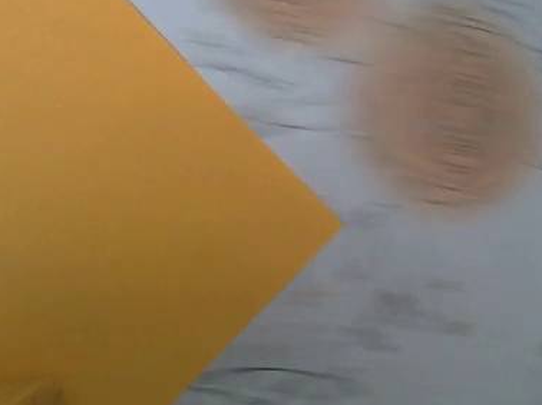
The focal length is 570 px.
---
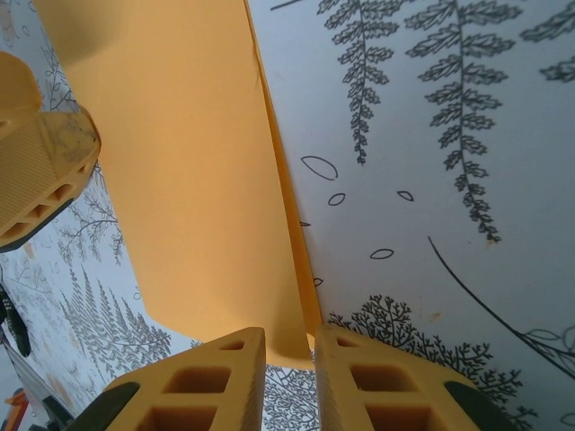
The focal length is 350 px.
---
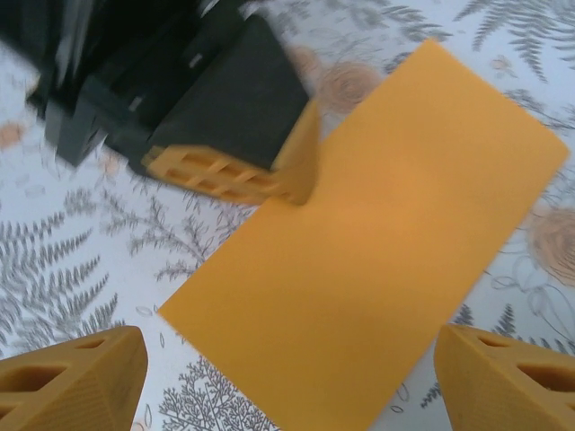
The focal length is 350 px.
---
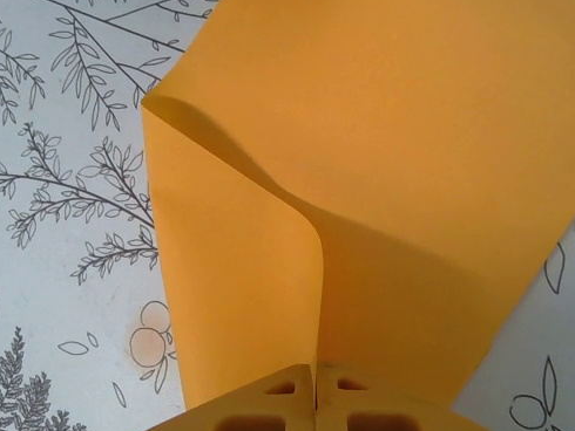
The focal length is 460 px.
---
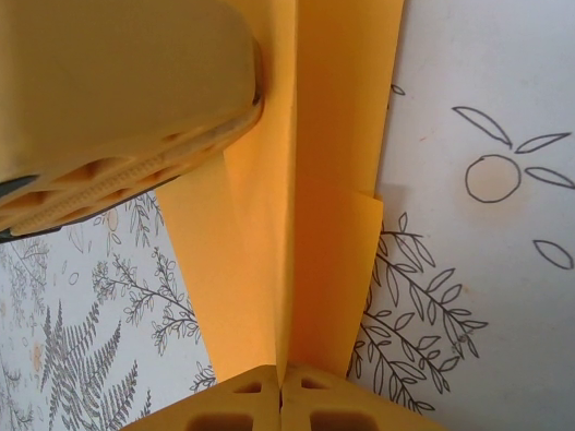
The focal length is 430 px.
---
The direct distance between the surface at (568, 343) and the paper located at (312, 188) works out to 5 centimetres.
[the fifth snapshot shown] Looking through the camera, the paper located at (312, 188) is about 9 centimetres away.
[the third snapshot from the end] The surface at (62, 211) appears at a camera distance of 21 centimetres.
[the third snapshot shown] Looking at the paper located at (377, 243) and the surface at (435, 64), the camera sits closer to the paper located at (377, 243).
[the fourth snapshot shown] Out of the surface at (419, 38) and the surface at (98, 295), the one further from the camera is the surface at (98, 295).
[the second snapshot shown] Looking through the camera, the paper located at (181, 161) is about 11 centimetres away.
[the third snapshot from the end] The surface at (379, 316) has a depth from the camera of 15 centimetres.
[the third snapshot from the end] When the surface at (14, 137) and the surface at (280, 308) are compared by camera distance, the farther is the surface at (14, 137).
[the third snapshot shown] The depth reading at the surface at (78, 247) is 20 centimetres.
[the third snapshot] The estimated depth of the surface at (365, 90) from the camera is 22 centimetres.
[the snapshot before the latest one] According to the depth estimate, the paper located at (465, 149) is 10 centimetres from the camera.
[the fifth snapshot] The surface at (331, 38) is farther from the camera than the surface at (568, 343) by 2 centimetres.
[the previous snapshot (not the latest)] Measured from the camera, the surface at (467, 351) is 9 centimetres away.
